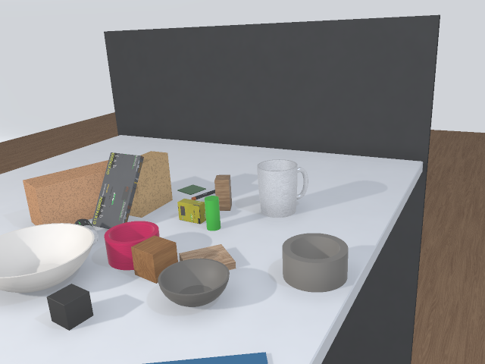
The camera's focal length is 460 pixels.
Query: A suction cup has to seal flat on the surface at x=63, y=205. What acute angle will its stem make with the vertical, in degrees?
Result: 90°
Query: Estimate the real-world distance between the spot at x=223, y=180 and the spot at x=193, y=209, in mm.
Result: 90 mm
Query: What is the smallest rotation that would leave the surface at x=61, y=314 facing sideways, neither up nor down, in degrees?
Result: 1°
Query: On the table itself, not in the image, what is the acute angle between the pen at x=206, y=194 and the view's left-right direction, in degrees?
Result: 43°
